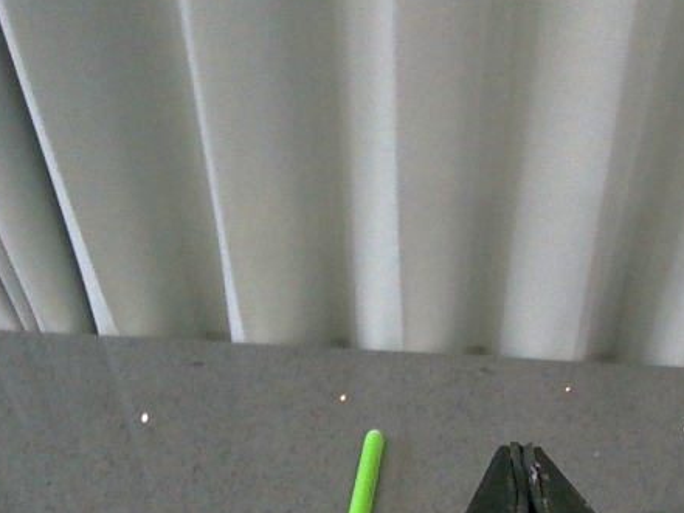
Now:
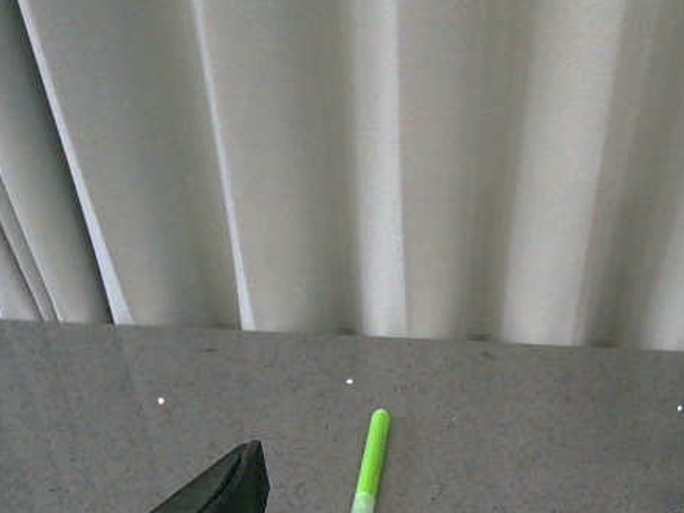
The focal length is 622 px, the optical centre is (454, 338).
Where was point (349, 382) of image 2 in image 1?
[342, 398]
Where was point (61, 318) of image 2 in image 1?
[42, 328]
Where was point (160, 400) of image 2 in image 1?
[144, 418]
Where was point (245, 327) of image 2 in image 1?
[235, 339]
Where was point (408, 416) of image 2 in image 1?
[403, 436]
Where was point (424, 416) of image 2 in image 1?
[419, 436]
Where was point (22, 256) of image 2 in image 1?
[1, 264]
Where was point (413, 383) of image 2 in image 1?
[408, 400]
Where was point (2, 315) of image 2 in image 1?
out of view
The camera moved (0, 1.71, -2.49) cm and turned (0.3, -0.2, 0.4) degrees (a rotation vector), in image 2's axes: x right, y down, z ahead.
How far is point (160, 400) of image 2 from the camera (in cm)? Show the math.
Match in image 1: (144, 418)
Lens distortion: small
Without the rotation = (144, 418) rotated by (-0.3, 0.2, -0.4) degrees = (147, 423)
Shift in y = 423 - 400 = 23 px
Pixels from centre = 423 - 338 = 85 px
Depth = (focal length * move down - pixels from centre * move ahead) / shift = (622 * 1.71 - 85 * (-2.49)) / 23 = (1063.62 - (-211.65)) / 23 = 1275.27 / 23 = 55.4 cm
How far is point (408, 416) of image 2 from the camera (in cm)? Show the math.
Match in image 1: (403, 436)
Lens distortion: small
Without the rotation = (403, 436) rotated by (-0.3, 0.2, -0.4) degrees = (406, 440)
Shift in y = 440 - 416 = 24 px
Pixels from centre = 440 - 338 = 102 px
Depth = (focal length * move down - pixels from centre * move ahead) / shift = (622 * 1.71 - 102 * (-2.49)) / 24 = (1063.62 - (-253.98)) / 24 = 1317.6 / 24 = 54.9 cm
